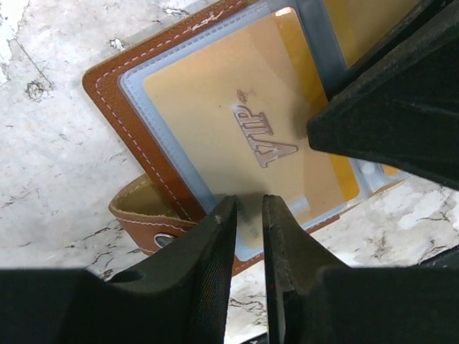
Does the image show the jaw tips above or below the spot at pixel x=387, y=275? Above.
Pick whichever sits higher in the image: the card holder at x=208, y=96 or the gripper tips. The card holder at x=208, y=96.
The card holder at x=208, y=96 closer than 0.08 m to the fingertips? Yep.
